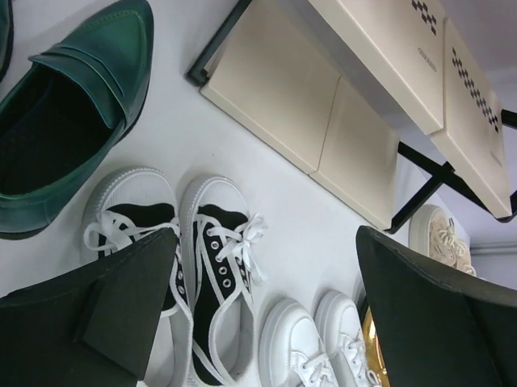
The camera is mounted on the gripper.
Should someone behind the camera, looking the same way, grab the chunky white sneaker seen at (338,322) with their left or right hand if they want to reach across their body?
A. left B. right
A
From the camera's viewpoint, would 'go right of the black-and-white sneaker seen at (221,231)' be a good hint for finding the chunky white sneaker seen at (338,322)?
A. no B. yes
B
